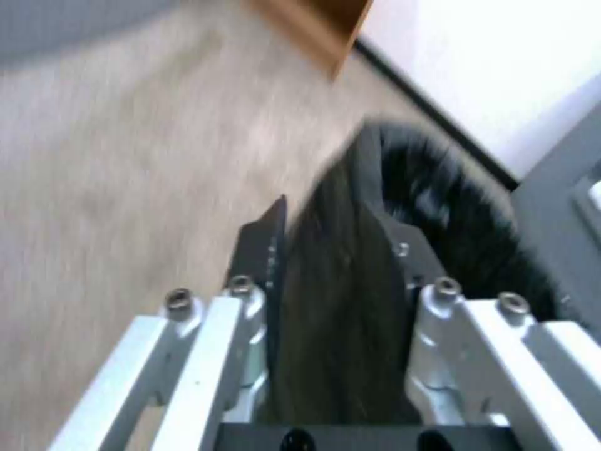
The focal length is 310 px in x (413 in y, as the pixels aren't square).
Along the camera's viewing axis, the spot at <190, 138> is 53.1 centimetres out.
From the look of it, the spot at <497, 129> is 118.0 centimetres from the camera.
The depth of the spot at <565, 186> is 100.1 centimetres.
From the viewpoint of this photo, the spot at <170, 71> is 59.3 centimetres away.
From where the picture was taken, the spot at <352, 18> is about 104.7 centimetres away.
